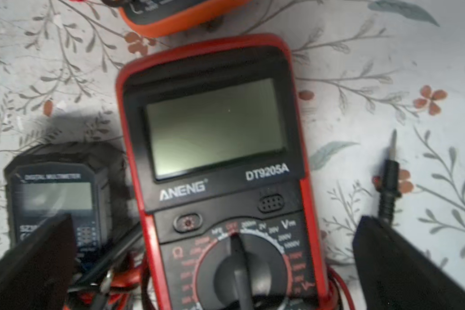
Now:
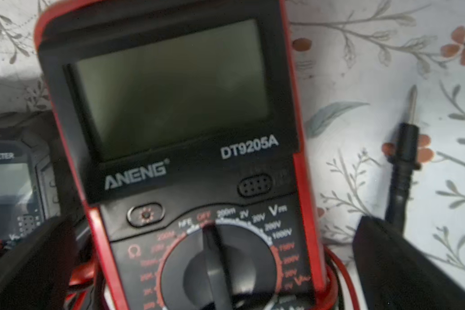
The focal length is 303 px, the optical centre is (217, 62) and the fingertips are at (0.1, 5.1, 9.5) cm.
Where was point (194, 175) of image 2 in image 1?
[225, 193]
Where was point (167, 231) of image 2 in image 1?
[203, 237]
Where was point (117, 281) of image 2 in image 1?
[162, 278]
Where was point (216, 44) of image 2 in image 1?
[245, 95]
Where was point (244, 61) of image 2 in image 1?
[264, 108]
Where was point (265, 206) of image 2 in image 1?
[278, 221]
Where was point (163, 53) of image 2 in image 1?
[207, 100]
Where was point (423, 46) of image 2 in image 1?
[399, 99]
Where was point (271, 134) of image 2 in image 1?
[283, 162]
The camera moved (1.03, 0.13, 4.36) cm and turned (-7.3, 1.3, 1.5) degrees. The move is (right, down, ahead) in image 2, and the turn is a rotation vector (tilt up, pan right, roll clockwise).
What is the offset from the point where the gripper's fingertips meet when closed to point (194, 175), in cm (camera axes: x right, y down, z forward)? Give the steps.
Same point in image 1: (225, 193)
Lens distortion: small
With the camera's turn undone = (225, 193) rotated by (7.3, -1.3, -1.5) degrees = (221, 149)
Shift in x = 221 - 194 = 27 px
Pixels from centre = 221 - 217 = 4 px
Depth = (focal length × move right - pixels from centre × move ahead) / shift = (303 × 1.03 - 4 × 4.36) / 27 = (312.09 - 17.44) / 27 = 294.65 / 27 = 10.9 cm
Right of the camera ≈ -0.9 cm
Down from the camera ≈ 3.8 cm
Offset = (right, down, depth) - fingertips = (-0.9, 3.8, 10.9) - (0.1, 5.1, 9.5) = (-1.0, -1.3, 1.4) cm
If I closed now, would that point be between the fingertips? no
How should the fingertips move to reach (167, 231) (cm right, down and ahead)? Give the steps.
Same point in image 1: (203, 237)
Lens distortion: small
With the camera's turn undone = (203, 237) rotated by (7.3, -1.3, -1.5) degrees = (201, 189)
Shift in y = 189 - 231 = -42 px
Pixels from centre = 189 - 62 = 127 px
Depth = (focal length × move down - pixels from centre × move ahead) / shift = (303 × 0.13 - 127 × 4.36) / (-42) = (39.39 - 553.72) / (-42) = -514.33 / (-42) = 12.2 cm
Right of the camera ≈ -2.0 cm
Down from the camera ≈ 6.3 cm
Offset = (right, down, depth) - fingertips = (-2.0, 6.3, 12.2) - (0.1, 5.1, 9.5) = (-2.1, 1.2, 2.7) cm
If I closed now, would that point be between the fingertips? no
